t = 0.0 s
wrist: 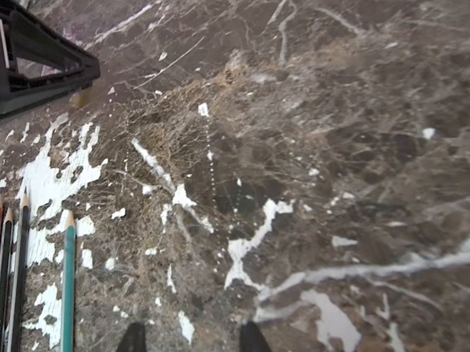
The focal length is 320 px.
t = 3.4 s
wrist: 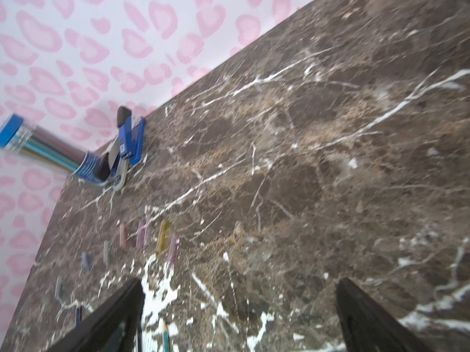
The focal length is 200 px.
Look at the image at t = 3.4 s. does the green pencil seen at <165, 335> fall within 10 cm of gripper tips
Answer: No
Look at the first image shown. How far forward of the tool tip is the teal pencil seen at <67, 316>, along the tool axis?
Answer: Approximately 7.3 cm.
